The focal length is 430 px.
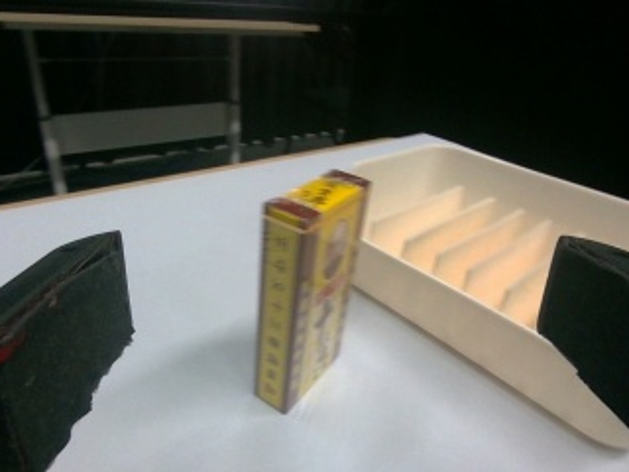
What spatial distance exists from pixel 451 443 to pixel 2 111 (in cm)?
192.8

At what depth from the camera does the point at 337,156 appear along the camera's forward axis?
62.9 centimetres

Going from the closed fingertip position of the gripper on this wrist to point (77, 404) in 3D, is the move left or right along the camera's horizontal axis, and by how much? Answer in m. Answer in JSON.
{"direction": "left", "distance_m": 0.046}

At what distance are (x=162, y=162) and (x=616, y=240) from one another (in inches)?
88.36

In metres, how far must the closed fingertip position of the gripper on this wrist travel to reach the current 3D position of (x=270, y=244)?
0.078

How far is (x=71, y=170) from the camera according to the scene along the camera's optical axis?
1.912 meters

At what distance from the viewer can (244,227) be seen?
0.420 meters

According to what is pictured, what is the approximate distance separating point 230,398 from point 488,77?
0.810 metres

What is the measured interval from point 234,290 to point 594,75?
671 millimetres

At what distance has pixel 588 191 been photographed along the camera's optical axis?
31.9 centimetres

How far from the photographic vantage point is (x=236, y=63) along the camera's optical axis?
5.958ft

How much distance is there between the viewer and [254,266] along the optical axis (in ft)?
1.183

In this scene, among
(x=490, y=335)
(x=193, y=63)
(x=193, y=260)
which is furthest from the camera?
(x=193, y=63)

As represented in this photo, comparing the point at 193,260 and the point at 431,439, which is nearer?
the point at 431,439

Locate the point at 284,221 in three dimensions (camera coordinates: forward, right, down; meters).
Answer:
(0.180, -0.013, -0.006)

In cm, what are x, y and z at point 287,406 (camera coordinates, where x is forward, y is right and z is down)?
(23.2, -1.5, 9.3)

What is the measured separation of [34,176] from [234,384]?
187.9 cm

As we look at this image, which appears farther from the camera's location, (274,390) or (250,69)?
(250,69)

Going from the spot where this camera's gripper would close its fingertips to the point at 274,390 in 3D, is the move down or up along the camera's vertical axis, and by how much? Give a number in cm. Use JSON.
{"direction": "down", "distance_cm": 7.6}

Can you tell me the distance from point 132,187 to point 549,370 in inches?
16.96

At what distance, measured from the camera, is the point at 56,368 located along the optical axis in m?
0.067

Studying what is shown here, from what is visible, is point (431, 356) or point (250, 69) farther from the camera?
point (250, 69)

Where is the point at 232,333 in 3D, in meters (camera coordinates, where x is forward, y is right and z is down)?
(0.286, -0.055, 0.066)

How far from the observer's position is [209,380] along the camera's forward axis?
24.9 cm

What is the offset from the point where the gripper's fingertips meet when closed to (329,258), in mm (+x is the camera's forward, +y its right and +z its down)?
(90, 2, 3)

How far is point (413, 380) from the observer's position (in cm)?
26.4

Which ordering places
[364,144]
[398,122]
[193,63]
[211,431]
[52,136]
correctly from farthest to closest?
1. [193,63]
2. [52,136]
3. [398,122]
4. [364,144]
5. [211,431]
